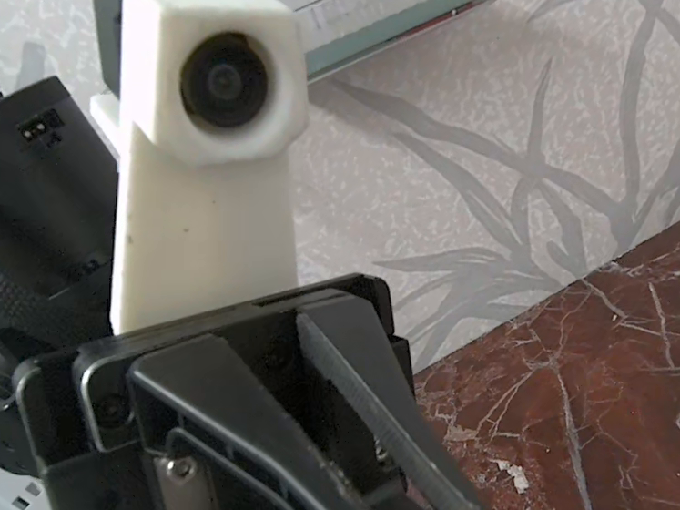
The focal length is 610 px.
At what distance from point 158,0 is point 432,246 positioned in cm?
64.1

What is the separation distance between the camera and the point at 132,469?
167mm

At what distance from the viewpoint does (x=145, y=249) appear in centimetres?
16.8

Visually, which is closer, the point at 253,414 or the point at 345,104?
the point at 253,414

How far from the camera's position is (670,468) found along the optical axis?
43.4 centimetres

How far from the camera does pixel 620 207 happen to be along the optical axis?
77.4 cm

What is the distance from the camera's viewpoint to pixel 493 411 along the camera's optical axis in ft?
1.951

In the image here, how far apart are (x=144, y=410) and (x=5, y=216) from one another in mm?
97

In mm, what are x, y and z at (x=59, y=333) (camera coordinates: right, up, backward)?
(-88, -26, -221)

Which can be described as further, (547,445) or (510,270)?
(510,270)

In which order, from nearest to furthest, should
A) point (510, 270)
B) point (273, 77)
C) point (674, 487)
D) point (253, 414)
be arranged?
point (253, 414) → point (273, 77) → point (674, 487) → point (510, 270)

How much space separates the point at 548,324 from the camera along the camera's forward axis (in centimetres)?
66.3

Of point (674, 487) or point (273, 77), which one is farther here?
point (674, 487)

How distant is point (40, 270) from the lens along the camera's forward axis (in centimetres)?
21.6

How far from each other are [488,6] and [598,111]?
183 millimetres

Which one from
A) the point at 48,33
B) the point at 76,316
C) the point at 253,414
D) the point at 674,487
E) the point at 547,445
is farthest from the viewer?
the point at 48,33

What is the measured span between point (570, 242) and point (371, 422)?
712 millimetres

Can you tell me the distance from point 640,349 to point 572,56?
0.340m

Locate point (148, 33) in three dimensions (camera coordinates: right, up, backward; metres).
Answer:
(-0.036, 0.040, -0.138)

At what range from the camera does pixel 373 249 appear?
0.751 m

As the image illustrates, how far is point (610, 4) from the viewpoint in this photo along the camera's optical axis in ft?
2.290

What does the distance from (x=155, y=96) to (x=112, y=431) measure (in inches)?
2.78

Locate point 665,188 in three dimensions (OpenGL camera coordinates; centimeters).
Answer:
(44.1, 8.5, -77.6)
